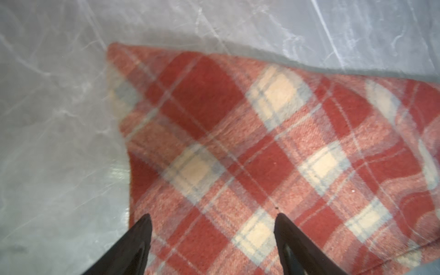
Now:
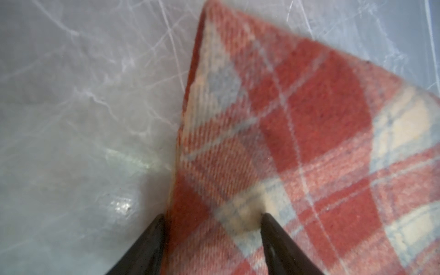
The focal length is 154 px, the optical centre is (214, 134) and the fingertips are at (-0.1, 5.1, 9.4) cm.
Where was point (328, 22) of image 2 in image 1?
[230, 26]
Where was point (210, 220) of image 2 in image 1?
[160, 180]
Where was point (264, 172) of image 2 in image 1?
[186, 141]
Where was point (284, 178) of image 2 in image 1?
[203, 143]
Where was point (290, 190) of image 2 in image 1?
[213, 151]
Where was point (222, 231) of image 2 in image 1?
[172, 186]
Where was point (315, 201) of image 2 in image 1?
[238, 156]
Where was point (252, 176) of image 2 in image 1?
[179, 145]
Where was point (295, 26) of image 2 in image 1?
[203, 35]
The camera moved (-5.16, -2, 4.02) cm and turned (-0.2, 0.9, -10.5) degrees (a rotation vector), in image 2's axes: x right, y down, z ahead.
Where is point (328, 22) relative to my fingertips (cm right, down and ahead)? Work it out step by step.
In image 1: (230, 26)
Lens distortion: small
Corrected for the turn = (230, 26) rotated by (0.2, -0.9, 10.5) degrees = (247, 30)
Disparity in x = 247 - 328 = -81 px
Pixels from centre = 247 - 214 = 33 px
Depth = (focal length × move right - pixels from centre × move ahead) / disparity = (154 × (-5.16) - 33 × 4.02) / (-81) = (-794.64 - 132.66) / (-81) = -927.3 / (-81) = 11.4 cm
Right of the camera ≈ 8.5 cm
Down from the camera ≈ -7.7 cm
Offset = (right, down, depth) - fingertips = (8.5, -7.7, 11.4) - (-0.1, 5.1, 9.4) = (8.6, -12.8, 2.0) cm
Is that point where the fingertips would close? no
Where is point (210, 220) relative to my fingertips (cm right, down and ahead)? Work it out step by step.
In image 1: (160, 180)
Lens distortion: small
Corrected for the turn = (160, 180) rotated by (0.2, -0.9, 10.5) degrees = (150, 169)
Disparity in x = 150 - 210 = -60 px
Pixels from centre = 150 - 214 = -64 px
Depth = (focal length × move right - pixels from centre × move ahead) / disparity = (154 × (-5.16) - (-64) × 4.02) / (-60) = (-794.64 - (-257.28)) / (-60) = -537.36 / (-60) = 9.0 cm
Right of the camera ≈ -0.2 cm
Down from the camera ≈ 4.6 cm
Offset = (right, down, depth) - fingertips = (-0.2, 4.6, 9.0) - (-0.1, 5.1, 9.4) = (-0.1, -0.5, -0.4) cm
Is that point where the fingertips would close? yes
